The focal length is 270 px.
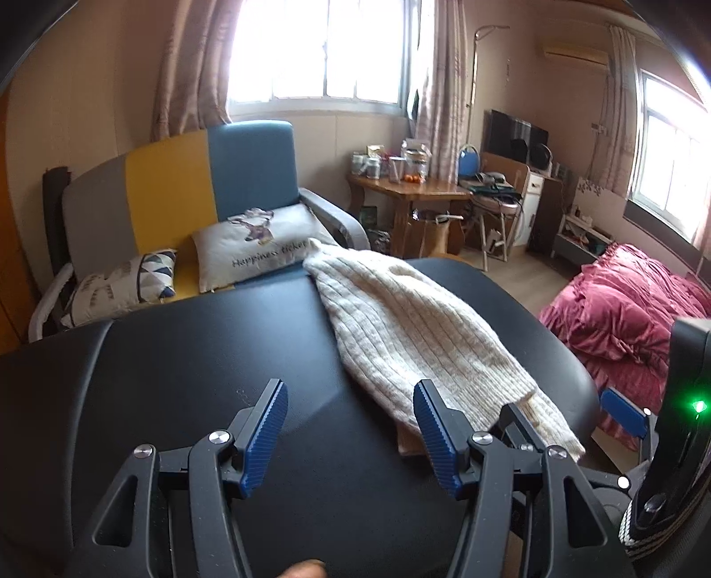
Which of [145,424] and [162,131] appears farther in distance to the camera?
[162,131]

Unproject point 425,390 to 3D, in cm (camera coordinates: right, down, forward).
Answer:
(3.1, 3.4, 10.6)

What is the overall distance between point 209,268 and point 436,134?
1455 millimetres

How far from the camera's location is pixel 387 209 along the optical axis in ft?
5.095

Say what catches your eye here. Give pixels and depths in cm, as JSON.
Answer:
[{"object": "bare table", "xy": [178, 377], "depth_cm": 35.0}]

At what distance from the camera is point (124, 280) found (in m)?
0.730

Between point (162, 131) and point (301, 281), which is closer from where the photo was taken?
point (301, 281)

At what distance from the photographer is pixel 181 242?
959mm

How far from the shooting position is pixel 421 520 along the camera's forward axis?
0.713ft

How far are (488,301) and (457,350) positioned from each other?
0.233 meters

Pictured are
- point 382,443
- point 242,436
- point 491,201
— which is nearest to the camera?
point 242,436

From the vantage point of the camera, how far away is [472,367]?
355 millimetres

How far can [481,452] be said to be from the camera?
6.7 centimetres

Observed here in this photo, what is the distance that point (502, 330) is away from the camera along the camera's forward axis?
461 millimetres

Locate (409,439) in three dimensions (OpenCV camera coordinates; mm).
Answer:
(69, 156, 289)

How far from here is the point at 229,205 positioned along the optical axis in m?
0.985

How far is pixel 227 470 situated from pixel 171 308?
1.792 ft

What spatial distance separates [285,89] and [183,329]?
131.8cm
